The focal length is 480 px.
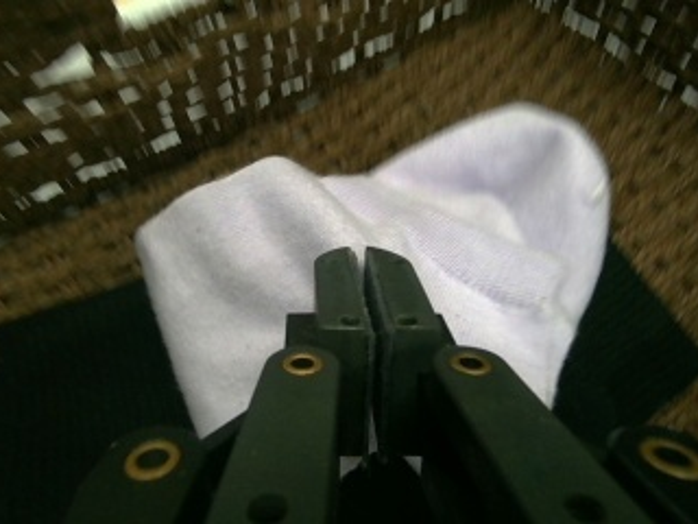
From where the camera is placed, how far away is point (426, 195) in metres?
0.16

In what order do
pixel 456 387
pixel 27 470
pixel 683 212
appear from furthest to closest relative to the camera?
pixel 683 212, pixel 27 470, pixel 456 387

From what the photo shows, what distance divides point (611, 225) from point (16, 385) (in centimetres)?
23.4

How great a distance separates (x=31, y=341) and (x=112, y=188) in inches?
2.83

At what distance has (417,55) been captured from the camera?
0.807ft

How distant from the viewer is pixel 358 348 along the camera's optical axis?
0.266 ft

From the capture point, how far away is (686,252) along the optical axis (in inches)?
8.17

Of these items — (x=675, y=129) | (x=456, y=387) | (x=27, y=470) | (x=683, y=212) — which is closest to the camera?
(x=456, y=387)

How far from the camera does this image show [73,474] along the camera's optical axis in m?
0.13

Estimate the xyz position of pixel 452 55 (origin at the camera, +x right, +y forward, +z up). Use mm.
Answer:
(53, 250, 107)

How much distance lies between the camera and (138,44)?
0.15 metres

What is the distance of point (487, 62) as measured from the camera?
0.820 feet

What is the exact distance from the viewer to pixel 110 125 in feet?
0.55

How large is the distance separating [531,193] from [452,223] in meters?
0.03

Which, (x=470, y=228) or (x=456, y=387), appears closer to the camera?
(x=456, y=387)

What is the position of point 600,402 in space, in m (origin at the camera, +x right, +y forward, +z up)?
(0.080, 0.159, -0.045)

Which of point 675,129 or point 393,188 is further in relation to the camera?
point 675,129

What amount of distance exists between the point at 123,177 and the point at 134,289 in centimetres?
6.0

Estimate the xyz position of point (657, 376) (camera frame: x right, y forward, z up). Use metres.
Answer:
(0.103, 0.167, -0.038)

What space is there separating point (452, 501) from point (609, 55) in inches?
10.45

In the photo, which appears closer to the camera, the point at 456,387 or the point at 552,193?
the point at 456,387

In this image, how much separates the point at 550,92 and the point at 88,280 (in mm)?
230

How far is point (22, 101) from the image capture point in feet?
0.47
